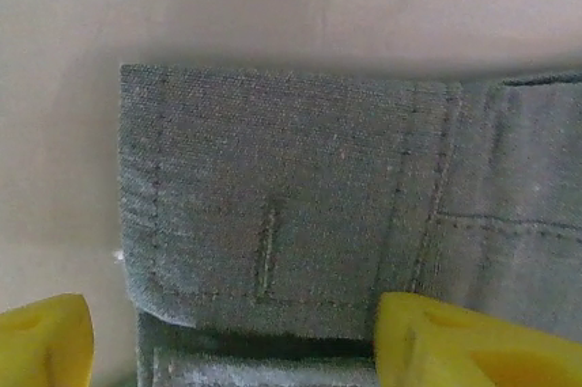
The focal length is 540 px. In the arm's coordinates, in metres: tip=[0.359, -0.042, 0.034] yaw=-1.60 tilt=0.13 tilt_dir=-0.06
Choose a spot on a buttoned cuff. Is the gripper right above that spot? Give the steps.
Buttoned cuff: pixel (264, 205)
Where the gripper would land: (232, 319)
Gap right in the picture: about 0.005 m
Gap up in the picture: about 0.021 m
Picture right, in the arm's axes = (cos(yaw), sin(yaw)) = (cos(-1.60), sin(-1.60)) = (-0.029, -1.000)
Picture up, in the arm's axes = (-sin(yaw), cos(yaw)) = (1.000, -0.029)
Move = gap right * picture right + gap up * picture up = 0.005 * (-0.029, -1.000) + 0.021 * (1.000, -0.029) = (0.021, -0.006) m
Target = tip + move = (0.359, -0.042) + (0.021, -0.006) = (0.380, -0.048) m
Length of the move = sqrt(0.021^2 + (-0.006)^2) = 0.022 m
Lined up (within 0.02 m)? 0.022 >= 0.02, so no
